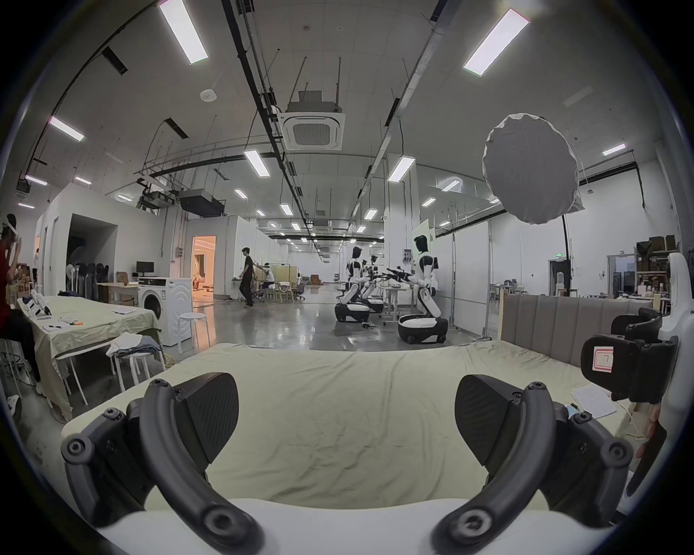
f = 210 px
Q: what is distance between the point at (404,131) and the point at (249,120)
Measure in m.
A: 4.37 m
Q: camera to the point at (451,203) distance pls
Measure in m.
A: 8.75 m
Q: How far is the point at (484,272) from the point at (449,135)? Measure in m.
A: 4.71 m
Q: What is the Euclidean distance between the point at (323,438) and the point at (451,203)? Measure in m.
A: 10.57 m
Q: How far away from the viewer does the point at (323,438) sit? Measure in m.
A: 0.44 m
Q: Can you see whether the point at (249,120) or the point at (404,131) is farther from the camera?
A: The point at (404,131)
